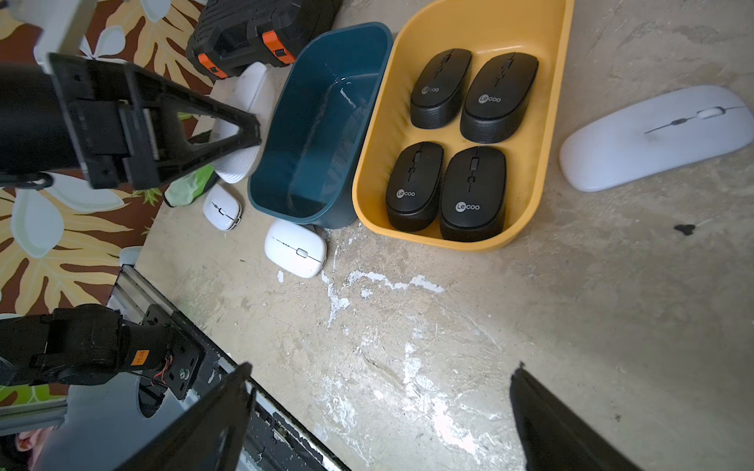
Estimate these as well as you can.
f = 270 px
Prompt: If the matte white mouse at (598,152) is going to bump into the glossy white mouse at (221,208) by moving sideways, it has to move which way in the picture, right or left?
Response: Left

Prompt: Measured horizontally, which is nearer the right border of the photo: the glossy white mouse at (221,208) or the black mouse at (496,103)?
Response: The black mouse

Prompt: If this photo were rotated a quarter turn clockwise, which part would the yellow tray at (493,28) end up in, top or bottom?
Response: Bottom

Prompt: If you rotated this photo by 180 degrees, would the black mouse at (496,103) be the lower of the two, compared with the glossy white mouse at (221,208)?
Response: Yes

